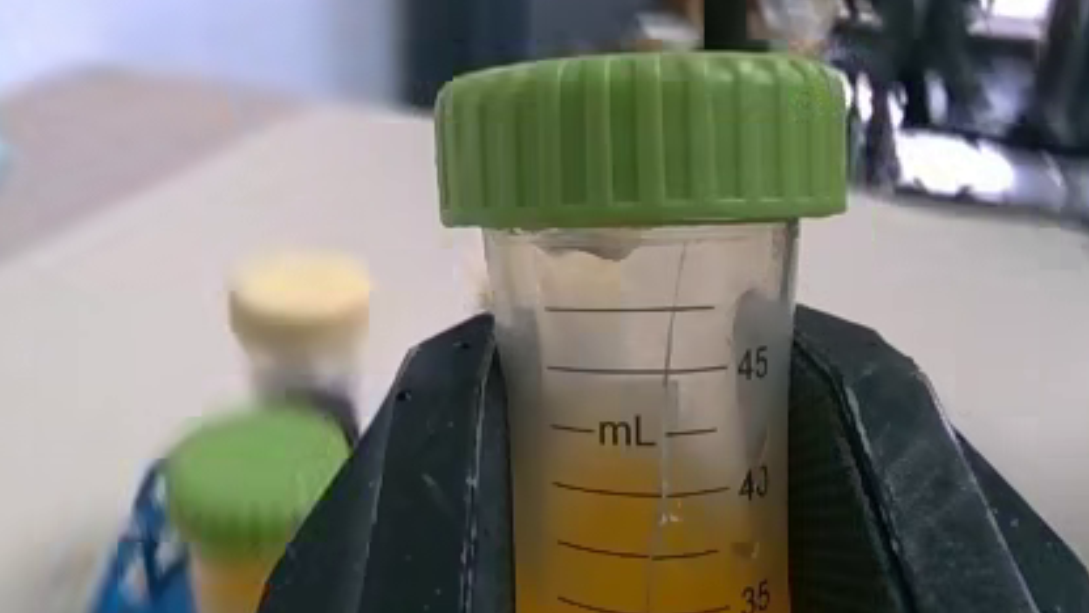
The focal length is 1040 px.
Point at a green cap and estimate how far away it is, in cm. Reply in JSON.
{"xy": [637, 137], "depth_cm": 7.4}
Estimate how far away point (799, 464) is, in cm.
8.3
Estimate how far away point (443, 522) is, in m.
0.067
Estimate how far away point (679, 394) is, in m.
0.081
